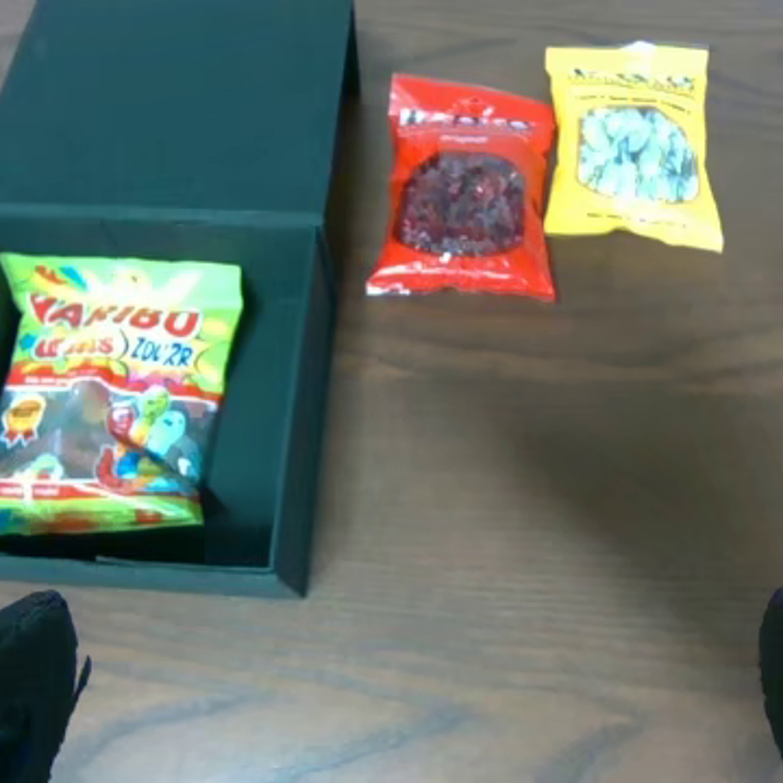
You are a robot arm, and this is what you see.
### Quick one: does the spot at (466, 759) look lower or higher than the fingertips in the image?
lower

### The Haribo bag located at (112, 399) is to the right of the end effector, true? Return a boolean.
false

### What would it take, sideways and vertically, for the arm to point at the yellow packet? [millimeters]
141 right and 2 up

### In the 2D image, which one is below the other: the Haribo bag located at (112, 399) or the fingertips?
the fingertips

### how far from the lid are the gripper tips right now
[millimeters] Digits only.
381

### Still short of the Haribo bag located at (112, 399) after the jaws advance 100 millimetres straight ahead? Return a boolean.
true

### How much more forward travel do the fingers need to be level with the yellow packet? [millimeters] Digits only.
386

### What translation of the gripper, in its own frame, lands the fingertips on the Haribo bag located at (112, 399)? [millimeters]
166 left, 98 down and 282 forward

